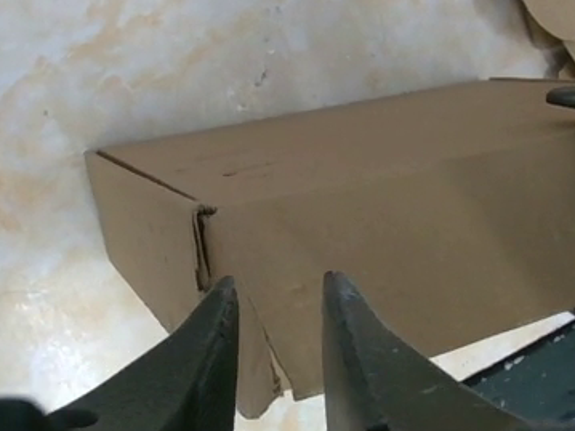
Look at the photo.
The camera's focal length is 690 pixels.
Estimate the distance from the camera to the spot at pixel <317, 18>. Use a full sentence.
Looking through the camera, the spot at pixel <317, 18> is about 16.0 inches away.
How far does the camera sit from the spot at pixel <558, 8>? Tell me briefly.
The depth of the spot at pixel <558, 8> is 17.4 inches.
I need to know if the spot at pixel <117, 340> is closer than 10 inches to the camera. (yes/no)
No.
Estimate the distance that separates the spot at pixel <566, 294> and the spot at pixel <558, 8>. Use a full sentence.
Going straight from the spot at pixel <566, 294> to the spot at pixel <558, 8> covers 12.4 inches.
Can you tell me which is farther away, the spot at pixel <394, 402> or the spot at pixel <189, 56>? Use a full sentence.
Between the spot at pixel <394, 402> and the spot at pixel <189, 56>, the greater distance from the camera belongs to the spot at pixel <189, 56>.
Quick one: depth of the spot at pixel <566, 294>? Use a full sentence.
Looking through the camera, the spot at pixel <566, 294> is about 7.4 inches away.
